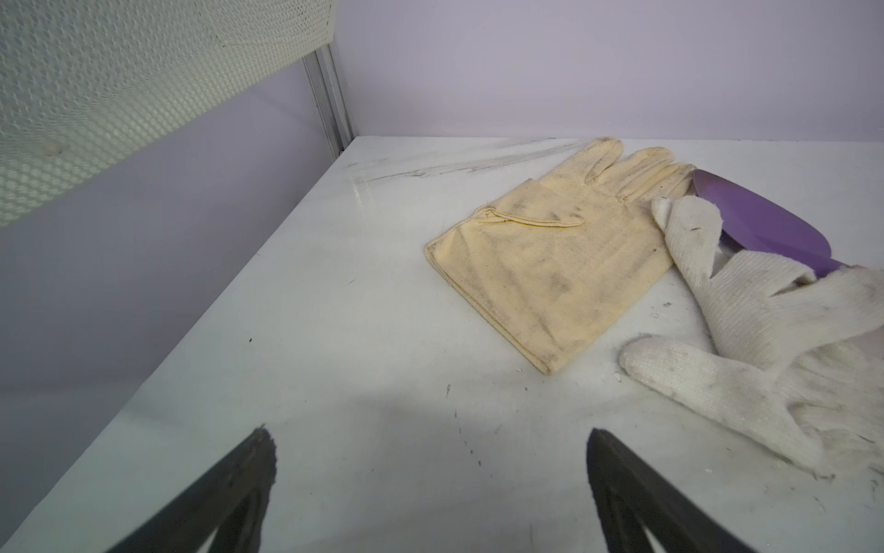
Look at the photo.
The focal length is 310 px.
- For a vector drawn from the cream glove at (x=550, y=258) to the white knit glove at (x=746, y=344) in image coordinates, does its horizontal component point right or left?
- right
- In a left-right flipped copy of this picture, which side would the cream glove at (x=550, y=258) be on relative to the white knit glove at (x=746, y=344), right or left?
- right
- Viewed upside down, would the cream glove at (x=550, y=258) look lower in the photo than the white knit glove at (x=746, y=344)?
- yes
